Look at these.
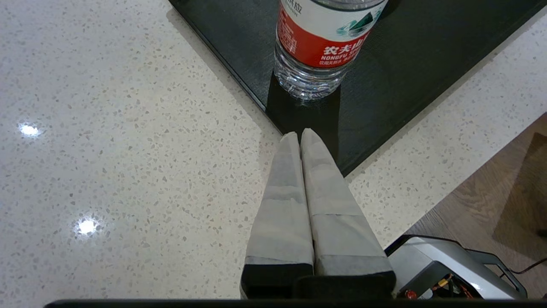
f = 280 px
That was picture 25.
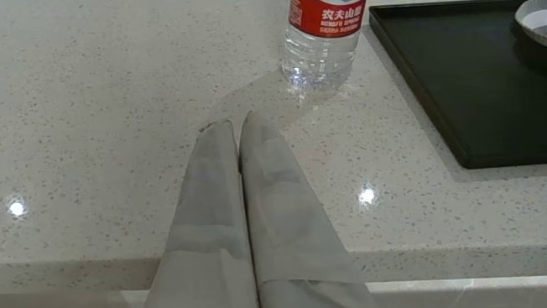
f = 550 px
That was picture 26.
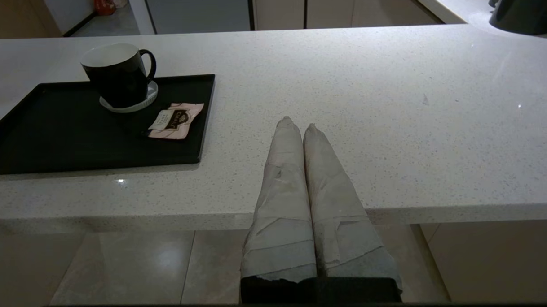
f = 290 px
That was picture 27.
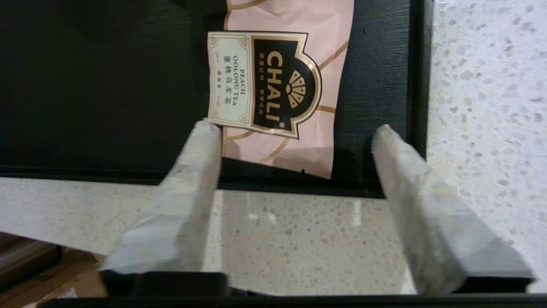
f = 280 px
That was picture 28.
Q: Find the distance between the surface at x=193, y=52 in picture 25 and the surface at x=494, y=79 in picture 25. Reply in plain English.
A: Roughly 297 mm.
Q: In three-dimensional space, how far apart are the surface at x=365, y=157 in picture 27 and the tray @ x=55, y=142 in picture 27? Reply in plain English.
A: approx 486 mm
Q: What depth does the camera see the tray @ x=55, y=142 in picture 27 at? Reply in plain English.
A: Around 463 mm.
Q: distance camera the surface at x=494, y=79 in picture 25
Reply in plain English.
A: Somewhere near 262 mm.
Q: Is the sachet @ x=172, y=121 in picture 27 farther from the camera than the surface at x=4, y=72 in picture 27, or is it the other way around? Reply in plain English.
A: The surface at x=4, y=72 in picture 27 is more distant.
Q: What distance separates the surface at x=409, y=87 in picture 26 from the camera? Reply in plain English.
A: I'd estimate 527 mm.
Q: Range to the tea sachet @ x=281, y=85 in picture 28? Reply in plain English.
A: The tea sachet @ x=281, y=85 in picture 28 sits about 142 mm away.
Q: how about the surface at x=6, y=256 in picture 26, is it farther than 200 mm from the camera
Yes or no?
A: yes
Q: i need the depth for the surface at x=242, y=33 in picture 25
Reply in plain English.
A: Around 270 mm.
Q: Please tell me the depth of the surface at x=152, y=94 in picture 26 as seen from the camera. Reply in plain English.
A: Around 492 mm.
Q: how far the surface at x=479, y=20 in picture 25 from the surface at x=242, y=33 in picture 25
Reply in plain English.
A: Best guess: 239 mm.
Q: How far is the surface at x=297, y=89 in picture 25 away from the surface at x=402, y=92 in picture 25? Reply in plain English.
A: ~102 mm
